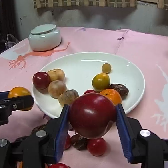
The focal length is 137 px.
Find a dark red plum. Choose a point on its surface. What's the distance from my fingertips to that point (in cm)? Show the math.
Where the fingertips would meet: pixel (95, 111), depth: about 12.9 cm
Dark red plum: pixel (92, 116), depth: about 10.0 cm
Ahead = object depth - fingertip depth = 10.0 - 12.9 = -2.9 cm
Right of the fingertips: about -0.2 cm
Down from the fingertips: about -0.4 cm
Straight-line distance = sqrt(ahead^2 + right^2 + down^2) = sqrt((-2.9)^2 + (-0.2)^2 + (-0.4)^2) = 2.9 cm
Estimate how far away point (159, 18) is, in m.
0.912
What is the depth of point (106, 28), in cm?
110.6
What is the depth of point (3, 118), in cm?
11.2
